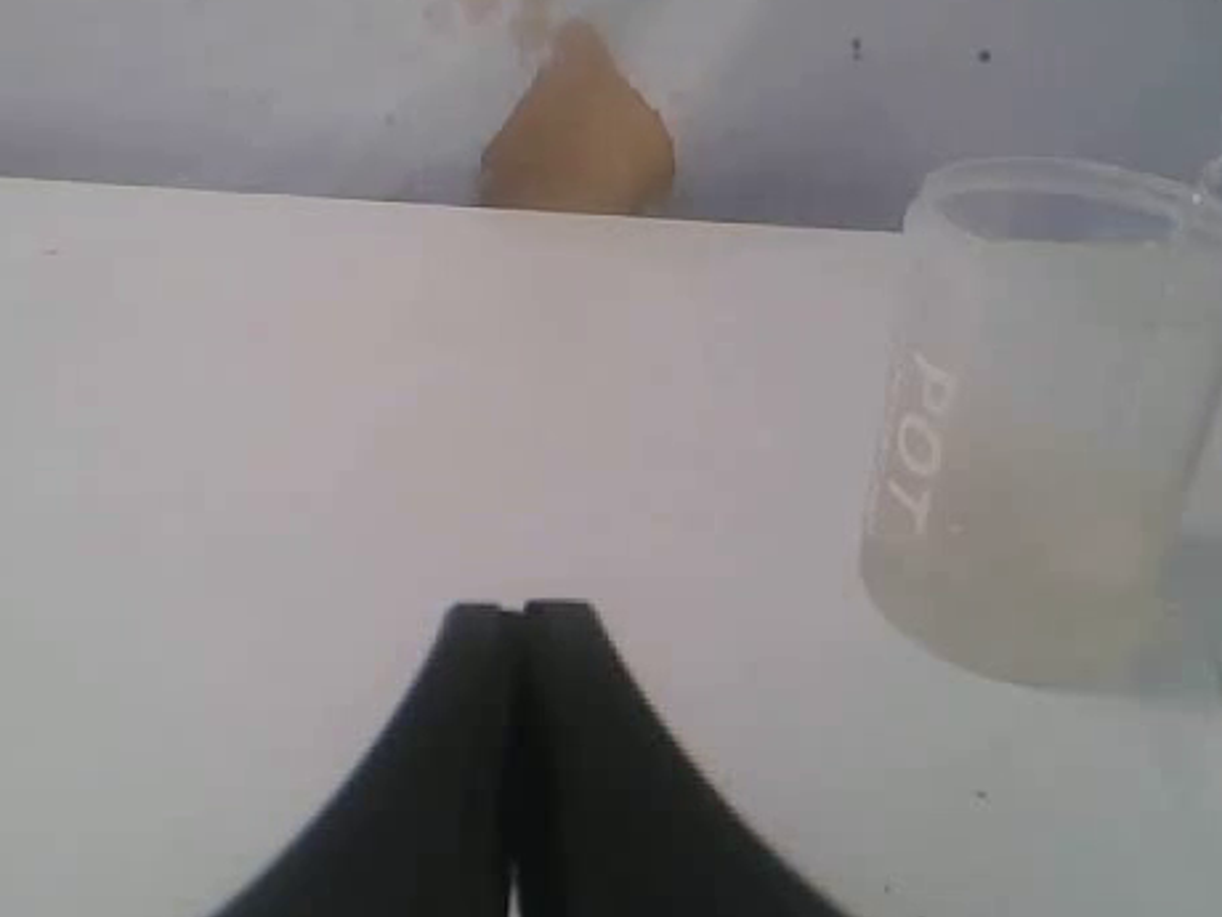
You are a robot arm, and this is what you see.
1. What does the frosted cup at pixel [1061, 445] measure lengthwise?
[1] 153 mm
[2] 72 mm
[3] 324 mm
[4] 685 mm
[1]
